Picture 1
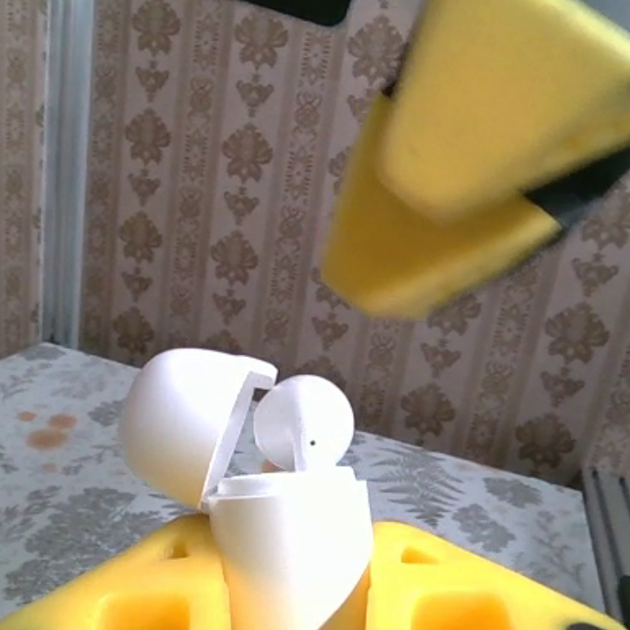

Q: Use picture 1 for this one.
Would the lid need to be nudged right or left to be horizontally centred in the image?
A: Right.
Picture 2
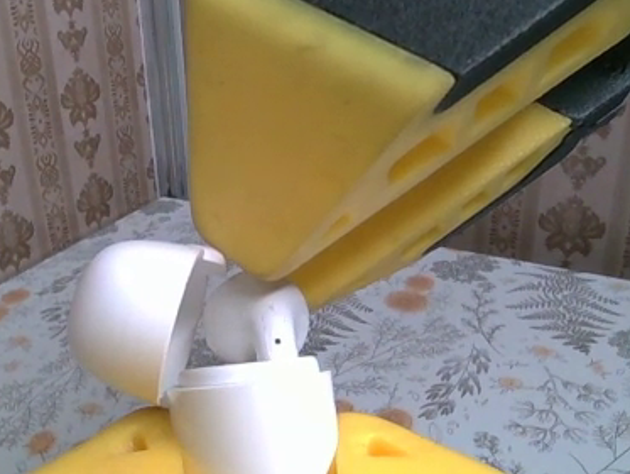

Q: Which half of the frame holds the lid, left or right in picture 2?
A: Left.
